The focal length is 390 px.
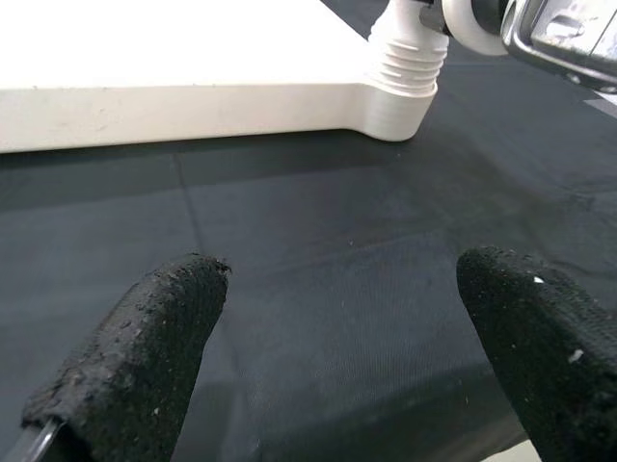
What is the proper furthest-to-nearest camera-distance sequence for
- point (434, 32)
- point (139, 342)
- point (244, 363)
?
point (434, 32) > point (244, 363) > point (139, 342)

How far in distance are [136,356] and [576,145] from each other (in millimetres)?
436

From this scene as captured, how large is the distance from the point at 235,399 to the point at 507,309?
121 millimetres

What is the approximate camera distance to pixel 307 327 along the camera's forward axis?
190 mm

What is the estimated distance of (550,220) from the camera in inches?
11.21

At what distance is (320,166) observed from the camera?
282mm

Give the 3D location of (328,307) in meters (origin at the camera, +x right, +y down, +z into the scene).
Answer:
(0.009, 0.038, 0.200)

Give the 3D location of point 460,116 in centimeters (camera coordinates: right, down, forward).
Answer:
(14.4, -11.1, 37.8)

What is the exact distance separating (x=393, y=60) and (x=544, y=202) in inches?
6.22

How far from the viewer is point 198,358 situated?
0.09 meters

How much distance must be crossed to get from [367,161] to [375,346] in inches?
6.05

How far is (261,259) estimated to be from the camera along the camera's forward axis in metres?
0.21

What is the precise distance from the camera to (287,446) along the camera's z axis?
0.507 feet

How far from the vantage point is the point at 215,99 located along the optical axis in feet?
0.85

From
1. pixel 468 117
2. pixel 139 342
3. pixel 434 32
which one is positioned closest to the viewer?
pixel 139 342

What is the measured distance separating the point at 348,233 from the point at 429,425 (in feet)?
0.36

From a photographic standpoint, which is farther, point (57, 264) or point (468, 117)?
point (468, 117)

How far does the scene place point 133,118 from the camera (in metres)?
0.25

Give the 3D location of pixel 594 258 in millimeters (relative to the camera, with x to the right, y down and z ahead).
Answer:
(189, 18, 263)

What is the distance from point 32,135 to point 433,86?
0.27 m

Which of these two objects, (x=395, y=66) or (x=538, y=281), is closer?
(x=538, y=281)

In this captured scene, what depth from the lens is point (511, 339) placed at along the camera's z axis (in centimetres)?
7.7

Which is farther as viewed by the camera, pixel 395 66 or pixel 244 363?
pixel 395 66
